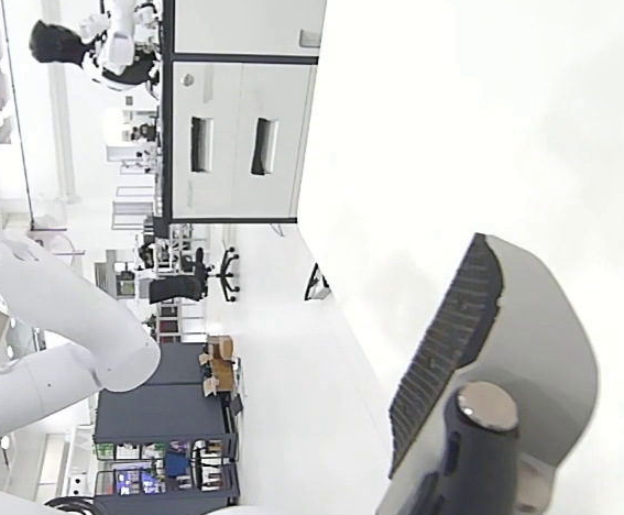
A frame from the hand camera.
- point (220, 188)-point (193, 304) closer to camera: point (220, 188)
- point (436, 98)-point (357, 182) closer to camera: point (436, 98)
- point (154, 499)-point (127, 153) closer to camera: point (154, 499)
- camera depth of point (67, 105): 19.9ft
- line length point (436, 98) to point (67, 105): 21.8ft
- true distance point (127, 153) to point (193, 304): 7.2ft
